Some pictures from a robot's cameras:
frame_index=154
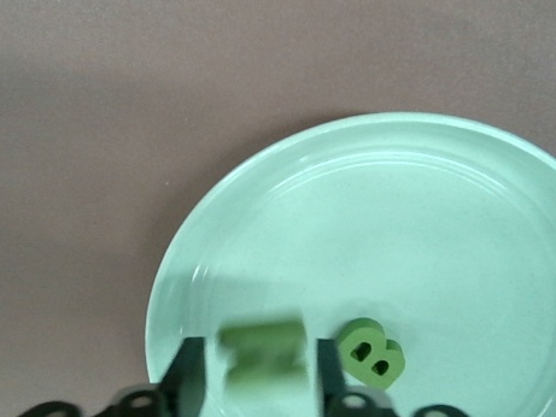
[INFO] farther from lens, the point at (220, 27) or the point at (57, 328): The point at (57, 328)
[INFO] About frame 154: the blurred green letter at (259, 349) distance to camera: 20.4 cm
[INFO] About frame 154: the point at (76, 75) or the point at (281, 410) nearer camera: The point at (76, 75)
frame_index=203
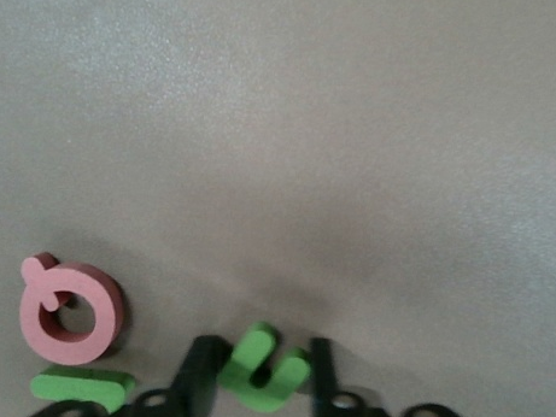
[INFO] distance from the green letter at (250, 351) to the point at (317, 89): 8.5 cm
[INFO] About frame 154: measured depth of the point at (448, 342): 20.7 cm
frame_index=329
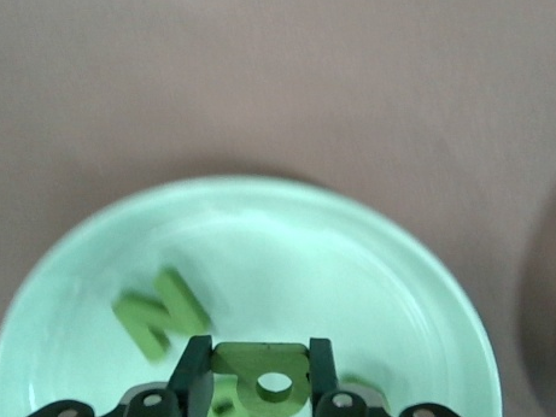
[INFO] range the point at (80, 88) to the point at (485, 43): 15.6 cm
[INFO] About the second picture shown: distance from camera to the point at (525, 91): 14.2 cm
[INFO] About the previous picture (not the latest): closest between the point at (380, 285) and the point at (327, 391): The point at (327, 391)
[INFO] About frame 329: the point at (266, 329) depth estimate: 19.6 cm
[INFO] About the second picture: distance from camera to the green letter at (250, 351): 15.0 cm
